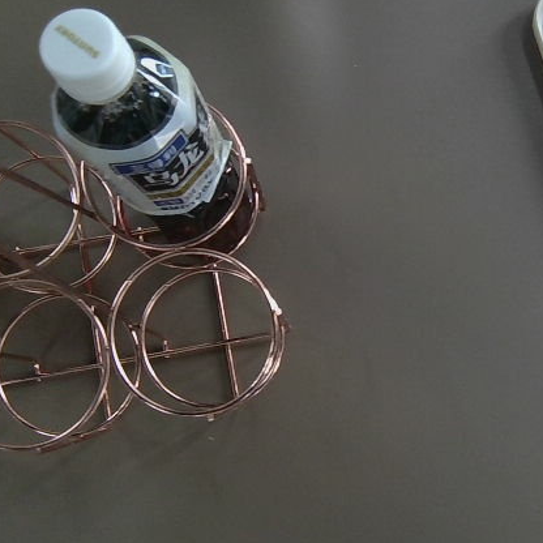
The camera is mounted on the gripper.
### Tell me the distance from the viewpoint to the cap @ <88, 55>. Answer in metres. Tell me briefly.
In camera coordinates, the cap @ <88, 55> has a depth of 0.225 metres.

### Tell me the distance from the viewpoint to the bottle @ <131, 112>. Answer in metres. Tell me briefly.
In camera coordinates, the bottle @ <131, 112> has a depth of 0.250 metres.

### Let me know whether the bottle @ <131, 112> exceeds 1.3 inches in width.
yes

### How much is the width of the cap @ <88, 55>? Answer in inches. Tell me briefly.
The span of the cap @ <88, 55> from edge to edge is 1.2 inches.

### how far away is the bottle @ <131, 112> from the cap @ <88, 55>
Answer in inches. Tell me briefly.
The direct distance between the cap @ <88, 55> and the bottle @ <131, 112> works out to 1.1 inches.

